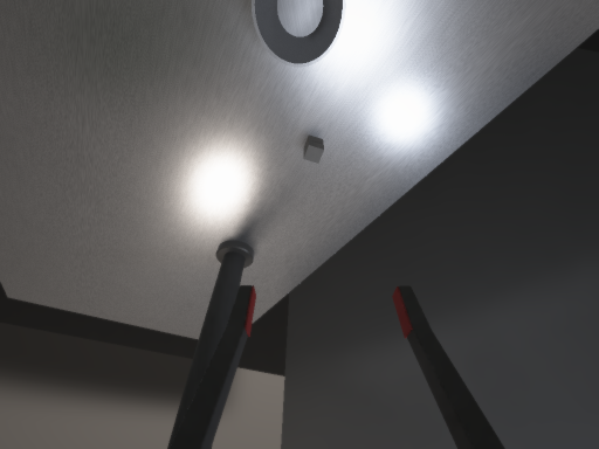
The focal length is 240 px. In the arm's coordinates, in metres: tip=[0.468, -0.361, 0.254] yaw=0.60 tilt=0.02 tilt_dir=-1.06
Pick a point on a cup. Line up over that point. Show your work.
Cup: at (298, 28)
Going straight down, the gripper lands at: (312, 101)
Error right in the image ~ -0.018 m
Error up in the image ~ 0.084 m
Image right, in the arm's axes = (cos(yaw), sin(yaw)) = (cos(0.60), sin(0.60)) = (0.825, 0.565)
Image up, in the arm's axes = (-sin(yaw), cos(yaw)) = (-0.565, 0.825)
Move = error right * image right + error up * image up = -0.018 * (0.825, 0.565) + 0.084 * (-0.565, 0.825) = (-0.062, 0.059) m
Goal = tip + move = (0.468, -0.361) + (-0.062, 0.059) = (0.406, -0.302) m
Length of the move = sqrt((-0.062)**2 + 0.059**2) = 0.086 m
Already lined up (within 0.02 m)? 0.086 >= 0.02, so no
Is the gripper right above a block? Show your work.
Block: at (314, 149)
Going straight down, the gripper lands at: (312, 101)
Error right in the image ~ 0.003 m
Error up in the image ~ -0.056 m
Image right, in the arm's axes = (cos(yaw), sin(yaw)) = (cos(0.60), sin(0.60)) = (0.825, 0.565)
Image up, in the arm's axes = (-sin(yaw), cos(yaw)) = (-0.565, 0.825)
Move = error right * image right + error up * image up = 0.003 * (0.825, 0.565) + (-0.056) * (-0.565, 0.825) = (0.034, -0.045) m
Goal = tip + move = (0.468, -0.361) + (0.034, -0.045) = (0.502, -0.406) m
Length of the move = sqrt(0.034**2 + (-0.045)**2) = 0.056 m
Lined up (within 0.02 m)? 0.056 >= 0.02, so no
